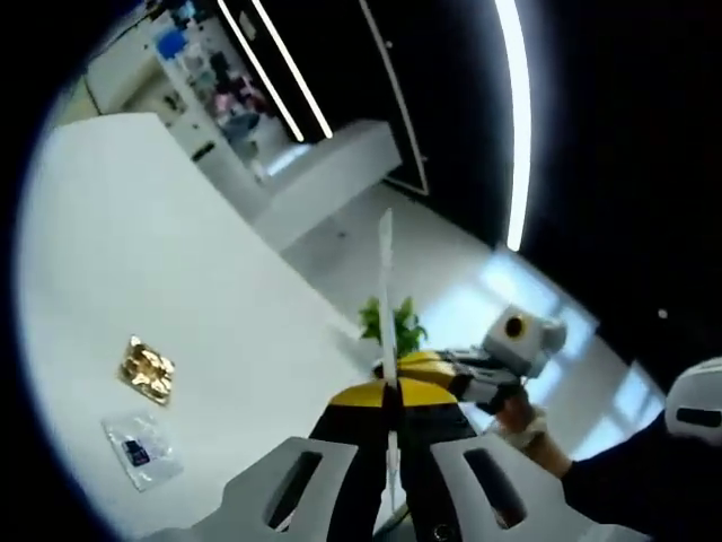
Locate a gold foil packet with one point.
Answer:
(149, 369)

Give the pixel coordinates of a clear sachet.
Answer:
(138, 449)

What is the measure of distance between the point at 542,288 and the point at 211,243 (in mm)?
2952

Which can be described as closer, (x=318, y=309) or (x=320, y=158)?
(x=318, y=309)

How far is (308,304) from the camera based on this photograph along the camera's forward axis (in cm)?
102.9

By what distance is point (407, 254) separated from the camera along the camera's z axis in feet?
9.73

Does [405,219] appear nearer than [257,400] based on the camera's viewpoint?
No

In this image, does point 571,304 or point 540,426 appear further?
point 571,304

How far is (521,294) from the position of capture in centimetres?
240.8

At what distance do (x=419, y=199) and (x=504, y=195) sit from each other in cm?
134.2

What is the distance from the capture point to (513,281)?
2.50 m

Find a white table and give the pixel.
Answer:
(147, 260)

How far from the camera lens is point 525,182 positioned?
1625mm

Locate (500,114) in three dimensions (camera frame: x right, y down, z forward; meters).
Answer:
(1.105, -1.575, 1.719)

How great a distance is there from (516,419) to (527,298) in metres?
2.58

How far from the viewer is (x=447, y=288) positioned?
264.1 centimetres

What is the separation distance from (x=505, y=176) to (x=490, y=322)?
159.8cm

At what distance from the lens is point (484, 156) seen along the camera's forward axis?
2.26 meters

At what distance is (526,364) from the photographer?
201mm

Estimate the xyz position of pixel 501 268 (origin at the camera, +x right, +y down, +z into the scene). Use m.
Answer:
(1.372, -0.119, 2.614)
